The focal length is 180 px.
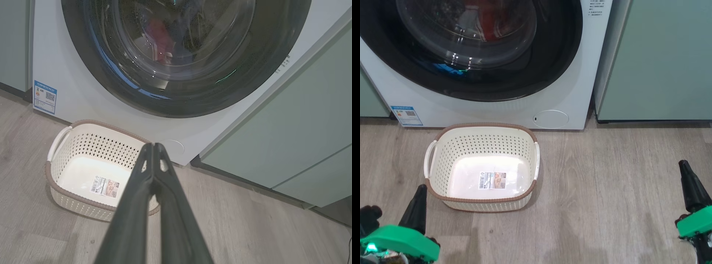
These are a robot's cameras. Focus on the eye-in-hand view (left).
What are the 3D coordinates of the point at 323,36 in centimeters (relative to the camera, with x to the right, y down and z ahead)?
(32.3, -21.1, 40.3)

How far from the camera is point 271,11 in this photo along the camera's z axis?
36.2 cm

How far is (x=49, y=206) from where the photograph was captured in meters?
0.44

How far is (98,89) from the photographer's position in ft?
1.63

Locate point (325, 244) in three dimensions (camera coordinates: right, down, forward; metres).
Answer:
(0.800, 0.602, 1.003)

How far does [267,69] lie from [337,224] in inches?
53.37

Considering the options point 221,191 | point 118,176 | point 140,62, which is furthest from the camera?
point 221,191

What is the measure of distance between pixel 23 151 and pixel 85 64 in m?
0.33

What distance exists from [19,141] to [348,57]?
92.3 centimetres

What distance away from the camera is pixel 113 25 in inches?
15.36

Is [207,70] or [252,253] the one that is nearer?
[207,70]

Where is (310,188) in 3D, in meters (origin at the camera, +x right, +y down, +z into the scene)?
(0.634, 0.266, 0.898)

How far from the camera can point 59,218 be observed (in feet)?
1.43

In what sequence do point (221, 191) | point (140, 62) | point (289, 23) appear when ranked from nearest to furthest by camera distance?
point (289, 23) → point (140, 62) → point (221, 191)

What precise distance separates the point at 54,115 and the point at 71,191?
274mm

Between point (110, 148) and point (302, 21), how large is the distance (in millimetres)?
580

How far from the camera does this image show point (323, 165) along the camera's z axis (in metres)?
0.76

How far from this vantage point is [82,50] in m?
0.39

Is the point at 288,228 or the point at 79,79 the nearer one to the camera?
the point at 79,79

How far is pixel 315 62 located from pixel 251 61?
0.545ft

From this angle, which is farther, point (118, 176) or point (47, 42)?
point (118, 176)

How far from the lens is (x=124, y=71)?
444 millimetres

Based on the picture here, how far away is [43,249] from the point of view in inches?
15.00
